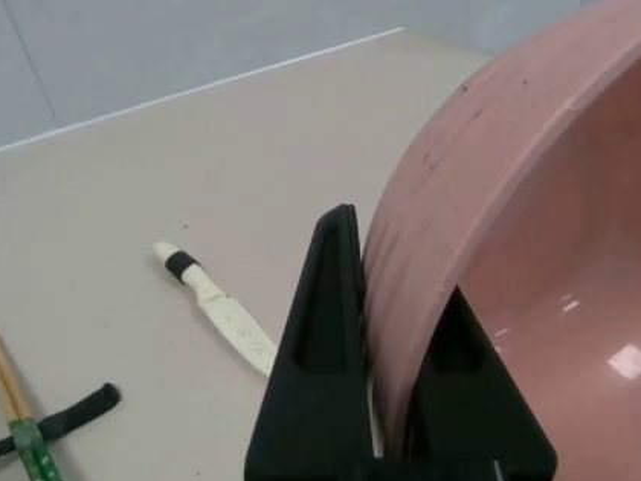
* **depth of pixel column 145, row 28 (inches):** 28.2
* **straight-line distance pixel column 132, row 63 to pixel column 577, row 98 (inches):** 30.2
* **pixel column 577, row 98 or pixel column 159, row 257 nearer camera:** pixel column 577, row 98
